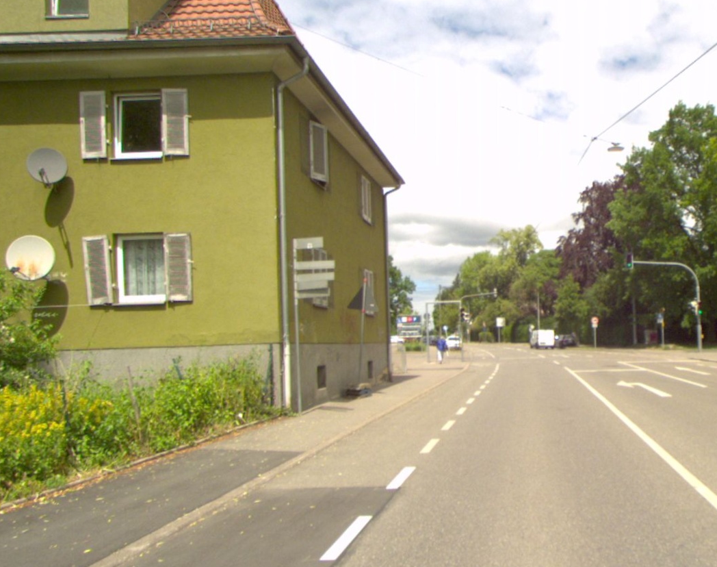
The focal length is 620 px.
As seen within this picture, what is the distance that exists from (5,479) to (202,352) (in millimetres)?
5850

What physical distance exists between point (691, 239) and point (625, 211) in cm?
617

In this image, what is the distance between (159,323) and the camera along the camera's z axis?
13053 mm

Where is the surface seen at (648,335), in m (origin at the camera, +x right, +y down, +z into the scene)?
(26.02, 4.43, 51.43)

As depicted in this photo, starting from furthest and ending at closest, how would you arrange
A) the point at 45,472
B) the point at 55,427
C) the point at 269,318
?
the point at 269,318 → the point at 55,427 → the point at 45,472

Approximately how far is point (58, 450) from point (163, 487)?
110cm

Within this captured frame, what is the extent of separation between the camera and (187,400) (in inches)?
393

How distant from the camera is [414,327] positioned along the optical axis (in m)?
56.4

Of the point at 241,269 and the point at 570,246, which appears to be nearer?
the point at 241,269

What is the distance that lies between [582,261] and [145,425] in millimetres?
67951

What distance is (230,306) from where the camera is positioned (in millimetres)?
12736

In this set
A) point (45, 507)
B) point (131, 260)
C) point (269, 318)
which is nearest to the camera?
point (45, 507)

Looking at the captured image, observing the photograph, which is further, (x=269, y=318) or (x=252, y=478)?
(x=269, y=318)

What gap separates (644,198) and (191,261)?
40.3 metres

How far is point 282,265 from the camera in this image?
12.6 m

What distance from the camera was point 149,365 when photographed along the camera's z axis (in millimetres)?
13074

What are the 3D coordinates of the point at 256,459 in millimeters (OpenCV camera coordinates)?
(-1295, 2452, 9154)

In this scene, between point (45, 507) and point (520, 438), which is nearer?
point (45, 507)

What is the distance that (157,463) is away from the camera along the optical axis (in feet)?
28.9

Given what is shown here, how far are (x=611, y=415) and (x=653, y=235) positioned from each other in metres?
37.3

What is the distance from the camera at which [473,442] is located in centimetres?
927

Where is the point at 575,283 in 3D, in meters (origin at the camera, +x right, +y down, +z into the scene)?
(21.49, -0.23, 58.63)

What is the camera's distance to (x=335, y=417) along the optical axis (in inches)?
520
